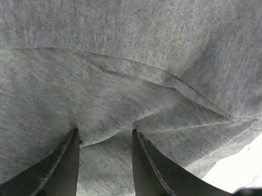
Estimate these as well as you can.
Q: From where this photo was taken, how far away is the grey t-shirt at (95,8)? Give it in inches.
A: 4.3in.
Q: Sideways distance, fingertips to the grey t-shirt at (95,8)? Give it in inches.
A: Left: 0.1in.
